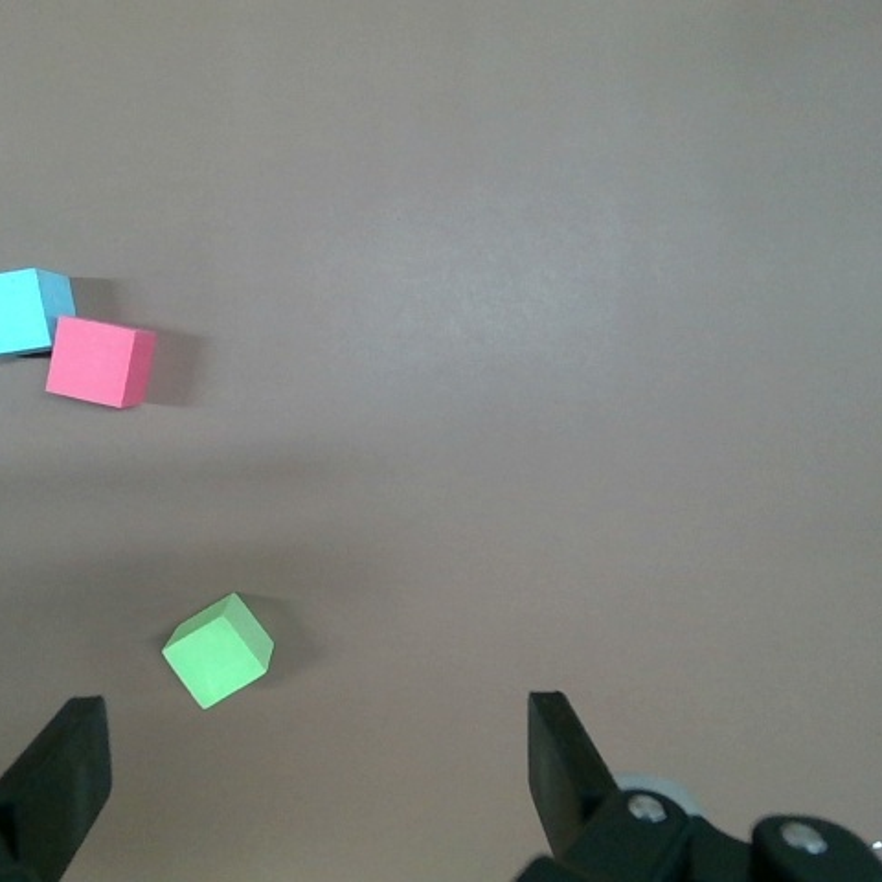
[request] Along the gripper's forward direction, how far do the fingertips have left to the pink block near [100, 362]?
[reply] 15.1 in
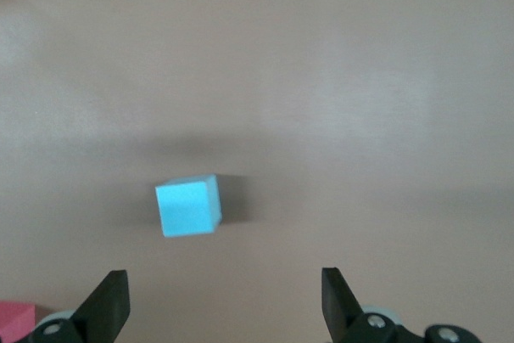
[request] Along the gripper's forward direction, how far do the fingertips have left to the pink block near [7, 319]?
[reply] 9.6 in
